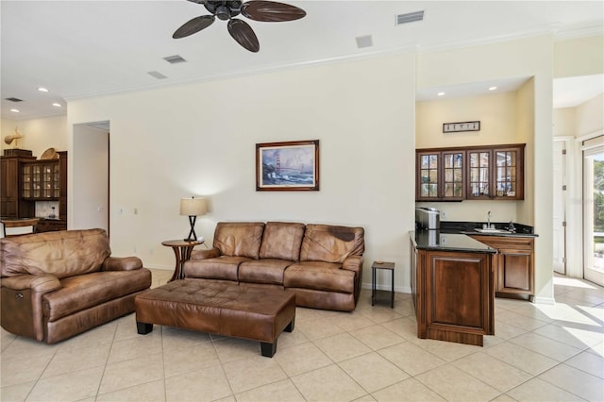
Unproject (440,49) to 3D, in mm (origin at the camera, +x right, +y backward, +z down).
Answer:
(1917, -4148, -2100)

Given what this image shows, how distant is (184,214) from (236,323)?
2.64 m

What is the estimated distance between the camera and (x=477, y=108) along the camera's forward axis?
464 cm

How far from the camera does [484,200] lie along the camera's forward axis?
14.7ft

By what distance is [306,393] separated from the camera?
2.01 meters

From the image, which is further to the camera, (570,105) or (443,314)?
(570,105)

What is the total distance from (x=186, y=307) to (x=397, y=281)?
2885 millimetres

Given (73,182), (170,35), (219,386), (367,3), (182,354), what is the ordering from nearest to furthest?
(219,386), (182,354), (367,3), (170,35), (73,182)

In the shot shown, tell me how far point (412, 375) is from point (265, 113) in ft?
13.2

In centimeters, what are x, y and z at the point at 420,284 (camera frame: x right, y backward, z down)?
(110, -279, 78)

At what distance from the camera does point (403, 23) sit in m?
3.57

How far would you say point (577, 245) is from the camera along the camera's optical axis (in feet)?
16.1

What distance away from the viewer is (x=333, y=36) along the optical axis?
3.86 m

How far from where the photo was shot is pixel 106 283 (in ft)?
10.1

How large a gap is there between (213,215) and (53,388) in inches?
128

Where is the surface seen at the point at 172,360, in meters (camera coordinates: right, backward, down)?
(-1.05, -2.43, 1.29)

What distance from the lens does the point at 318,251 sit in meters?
4.11

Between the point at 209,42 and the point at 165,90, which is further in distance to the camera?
the point at 165,90

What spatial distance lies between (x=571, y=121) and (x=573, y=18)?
205 cm

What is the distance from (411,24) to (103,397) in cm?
460

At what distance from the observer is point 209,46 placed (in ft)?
13.5

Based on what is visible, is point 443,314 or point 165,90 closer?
point 443,314

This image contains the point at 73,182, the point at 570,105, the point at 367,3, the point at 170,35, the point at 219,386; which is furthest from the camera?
the point at 73,182
